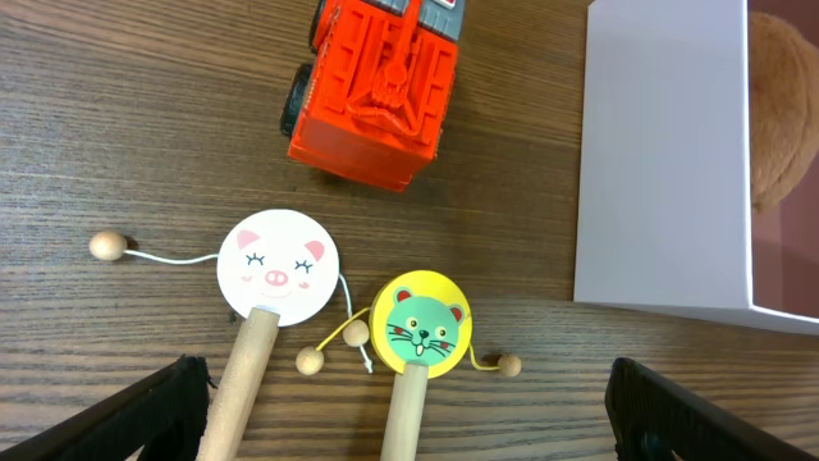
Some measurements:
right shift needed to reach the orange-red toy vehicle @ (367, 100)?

No.

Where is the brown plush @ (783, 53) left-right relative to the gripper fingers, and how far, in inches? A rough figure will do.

Right: 7in.

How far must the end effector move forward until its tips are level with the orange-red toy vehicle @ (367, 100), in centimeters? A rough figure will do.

Approximately 7cm.

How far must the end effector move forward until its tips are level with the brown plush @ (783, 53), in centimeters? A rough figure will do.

Approximately 13cm.

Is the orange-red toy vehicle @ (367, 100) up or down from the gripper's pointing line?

Up.

